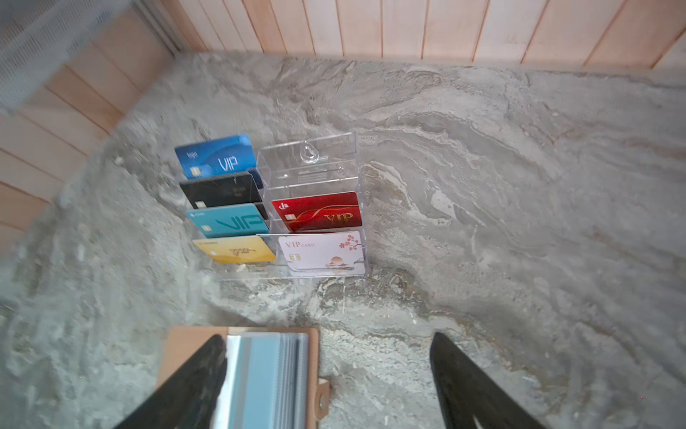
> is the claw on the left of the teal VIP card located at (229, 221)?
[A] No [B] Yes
[A] No
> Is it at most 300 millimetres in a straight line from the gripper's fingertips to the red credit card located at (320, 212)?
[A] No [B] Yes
[B] Yes
